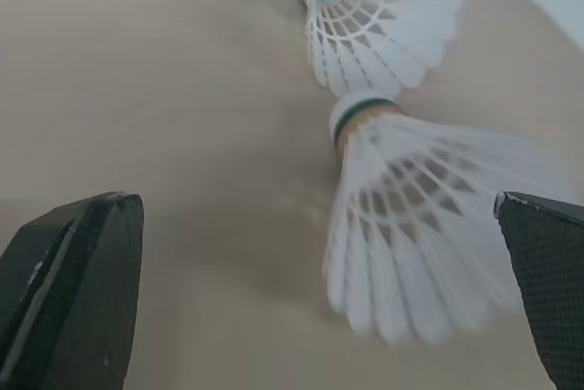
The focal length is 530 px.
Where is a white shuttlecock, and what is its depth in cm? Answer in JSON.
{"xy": [383, 0], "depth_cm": 22.0}
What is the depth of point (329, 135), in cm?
19.2
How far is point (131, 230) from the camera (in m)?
0.095
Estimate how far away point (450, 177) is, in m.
0.159
